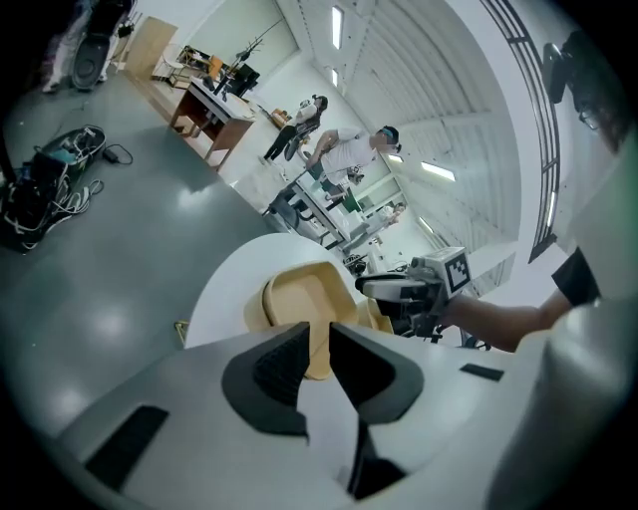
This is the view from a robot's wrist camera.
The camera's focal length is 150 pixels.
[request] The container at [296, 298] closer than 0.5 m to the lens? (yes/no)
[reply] yes
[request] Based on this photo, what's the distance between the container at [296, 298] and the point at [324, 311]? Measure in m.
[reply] 0.06 m
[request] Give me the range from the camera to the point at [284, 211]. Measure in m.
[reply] 1.36 m
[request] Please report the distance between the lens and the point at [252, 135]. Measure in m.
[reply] 2.59 m
